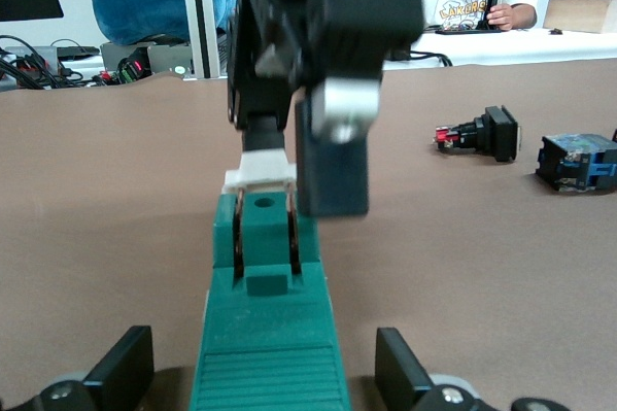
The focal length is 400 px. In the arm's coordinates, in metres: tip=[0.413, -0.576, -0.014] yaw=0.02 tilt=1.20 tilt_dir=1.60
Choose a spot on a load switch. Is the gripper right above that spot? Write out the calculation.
Load switch: pixel (267, 297)
Where the gripper would land: (265, 350)
Offset right in the picture: about 0.003 m
Offset up in the picture: about -0.010 m, ignoring height (the point only appears above the landing spot because of the viewpoint)
Picture right, in the arm's axes = (cos(yaw), sin(yaw)) = (cos(0.02), sin(0.02)) = (1.000, 0.020)
Picture up, in the arm's axes = (-sin(yaw), cos(yaw)) = (-0.020, 1.000)
Move = offset right * picture right + offset up * picture up = 0.003 * (1.000, 0.020) + (-0.010) * (-0.020, 1.000) = (0.003, -0.010) m
New position = tip + move = (0.413, -0.576) + (0.003, -0.010) = (0.416, -0.586) m
Length of the move = sqrt(0.003^2 + (-0.010)^2) = 0.010 m
Lined up (within 0.02 m)? 0.010 < 0.02, so yes
